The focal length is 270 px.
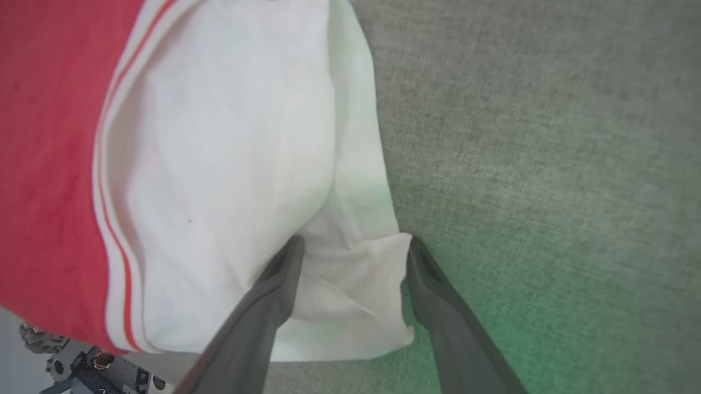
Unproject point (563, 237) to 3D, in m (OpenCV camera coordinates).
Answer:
(0.060, 0.012, 0.075)

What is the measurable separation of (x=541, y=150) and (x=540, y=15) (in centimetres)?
3.5

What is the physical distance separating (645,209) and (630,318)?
3.0cm

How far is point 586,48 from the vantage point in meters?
0.065

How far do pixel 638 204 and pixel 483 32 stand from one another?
6.1 centimetres

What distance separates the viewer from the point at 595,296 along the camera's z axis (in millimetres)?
73

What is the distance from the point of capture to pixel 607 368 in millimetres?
73

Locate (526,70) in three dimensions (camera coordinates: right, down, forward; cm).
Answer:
(4.8, -3.4, 7.3)

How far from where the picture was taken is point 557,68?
7.0 centimetres

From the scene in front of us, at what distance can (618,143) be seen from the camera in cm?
6.6

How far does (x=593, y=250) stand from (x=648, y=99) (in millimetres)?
40

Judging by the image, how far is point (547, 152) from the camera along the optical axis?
0.075 meters

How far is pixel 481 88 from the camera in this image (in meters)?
0.078

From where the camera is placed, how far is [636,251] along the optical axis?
0.221 ft

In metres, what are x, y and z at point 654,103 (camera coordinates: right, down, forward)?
(0.074, -0.023, 0.062)

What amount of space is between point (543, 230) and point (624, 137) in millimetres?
30

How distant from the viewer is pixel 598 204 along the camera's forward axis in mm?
70
